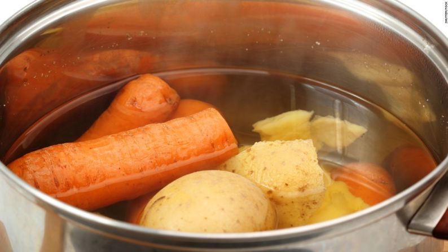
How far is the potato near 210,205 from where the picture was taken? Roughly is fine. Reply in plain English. I'd say 15 inches.
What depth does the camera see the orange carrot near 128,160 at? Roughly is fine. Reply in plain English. Somewhere near 18 inches.
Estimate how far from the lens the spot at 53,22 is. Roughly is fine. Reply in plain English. Looks like 19 inches.
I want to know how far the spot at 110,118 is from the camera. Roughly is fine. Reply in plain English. 20 inches from the camera.
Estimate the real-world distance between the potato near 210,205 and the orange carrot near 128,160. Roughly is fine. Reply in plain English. They're about 3 inches apart.
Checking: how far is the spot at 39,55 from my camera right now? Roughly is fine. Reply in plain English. It's roughly 19 inches from the lens.
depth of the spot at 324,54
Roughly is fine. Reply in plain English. It's about 21 inches away.
